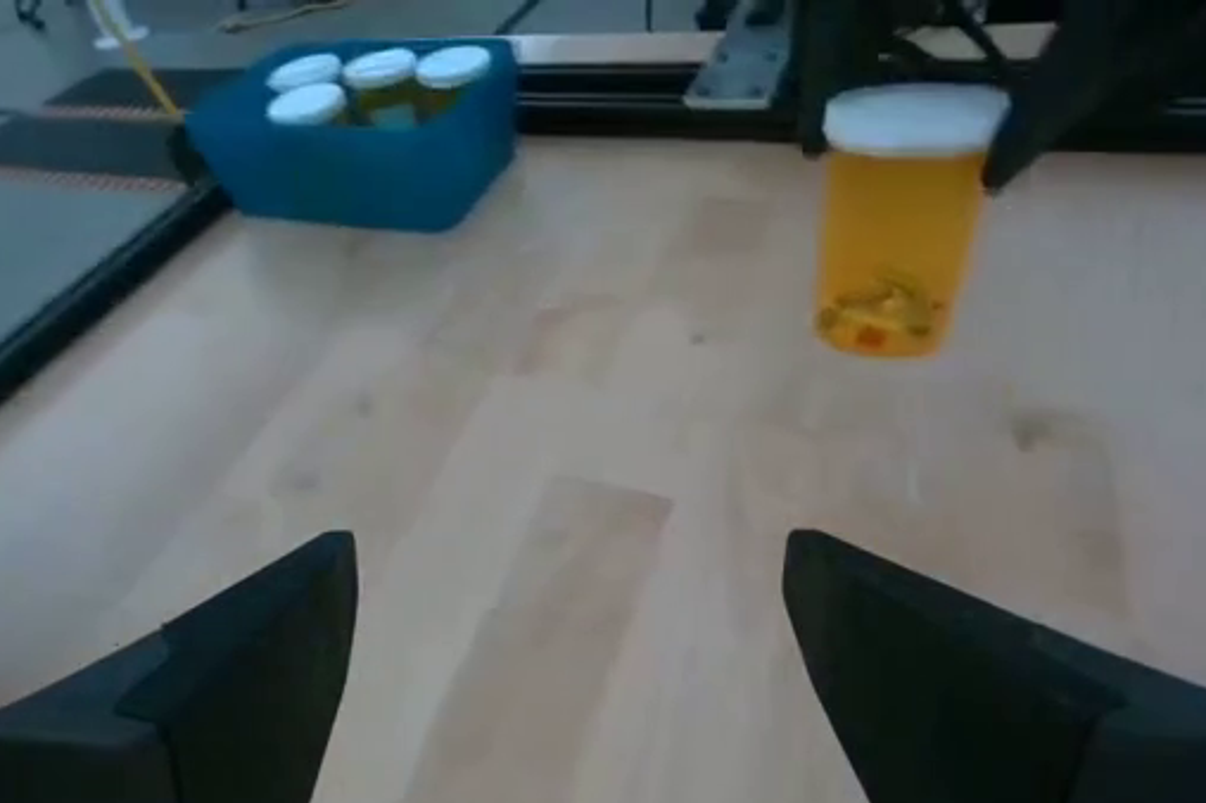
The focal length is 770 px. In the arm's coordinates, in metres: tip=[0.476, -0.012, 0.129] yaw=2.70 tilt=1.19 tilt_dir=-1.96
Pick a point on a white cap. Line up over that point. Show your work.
White cap: pixel (908, 119)
Spot straight below the gripper: below the image
Gap right in the image ≈ 0.091 m
Gap up in the image ≈ 0.123 m
Image right, in the arm's axes = (cos(yaw), sin(yaw)) = (cos(2.70), sin(2.70)) = (-0.904, 0.427)
Image up, in the arm's axes = (-sin(yaw), cos(yaw)) = (-0.427, -0.904)
Move = gap right * image right + gap up * image up = 0.091 * (-0.904, 0.427) + 0.123 * (-0.427, -0.904) = (-0.135, -0.072) m
Goal = tip + move = (0.476, -0.012) + (-0.135, -0.072) = (0.341, -0.084) m
Length of the move = sqrt((-0.135)^2 + (-0.072)^2) = 0.153 m
Lined up before moving (within 0.02 m)? 0.153 >= 0.02, so no
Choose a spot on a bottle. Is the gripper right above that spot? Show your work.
Bottle: pixel (381, 72)
Spot straight below the gripper: below the image
Gap right in the image ≈ -0.094 m
Gap up in the image ≈ 0.420 m
Image right, in the arm's axes = (cos(yaw), sin(yaw)) = (cos(2.70), sin(2.70)) = (-0.904, 0.427)
Image up, in the arm's axes = (-sin(yaw), cos(yaw)) = (-0.427, -0.904)
Move = gap right * image right + gap up * image up = -0.094 * (-0.904, 0.427) + 0.420 * (-0.427, -0.904) = (-0.094, -0.420) m
Goal = tip + move = (0.476, -0.012) + (-0.094, -0.420) = (0.382, -0.432) m
Length of the move = sqrt((-0.094)^2 + (-0.420)^2) = 0.430 m
Lined up (within 0.02 m)? 0.430 >= 0.02, so no
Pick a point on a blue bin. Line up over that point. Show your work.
Blue bin: pixel (347, 176)
Spot straight below the gripper: below the image
Gap right in the image ≈ -0.114 m
Gap up in the image ≈ 0.359 m
Image right, in the arm's axes = (cos(yaw), sin(yaw)) = (cos(2.70), sin(2.70)) = (-0.904, 0.427)
Image up, in the arm's axes = (-sin(yaw), cos(yaw)) = (-0.427, -0.904)
Move = gap right * image right + gap up * image up = -0.114 * (-0.904, 0.427) + 0.359 * (-0.427, -0.904) = (-0.050, -0.373) m
Goal = tip + move = (0.476, -0.012) + (-0.050, -0.373) = (0.426, -0.385) m
Length of the move = sqrt((-0.050)^2 + (-0.373)^2) = 0.376 m
Lined up before moving (within 0.02 m)? 0.376 >= 0.02, so no
